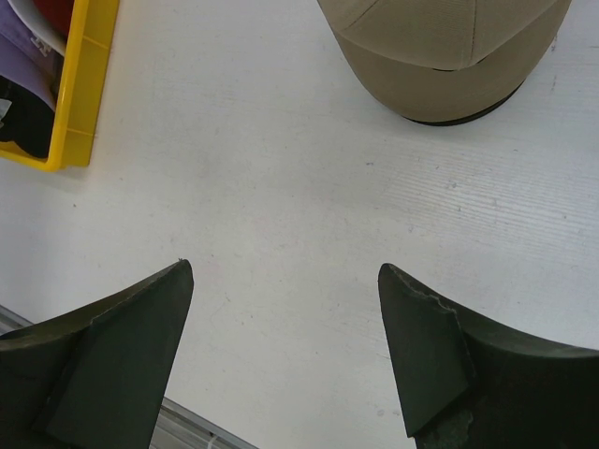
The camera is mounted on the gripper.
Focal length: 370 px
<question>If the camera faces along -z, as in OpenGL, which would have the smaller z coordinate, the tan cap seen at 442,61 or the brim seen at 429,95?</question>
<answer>The brim.</answer>
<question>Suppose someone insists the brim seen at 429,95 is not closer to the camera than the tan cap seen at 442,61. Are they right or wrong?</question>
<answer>Right.</answer>
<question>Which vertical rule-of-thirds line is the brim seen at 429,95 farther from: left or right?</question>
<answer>Left.</answer>
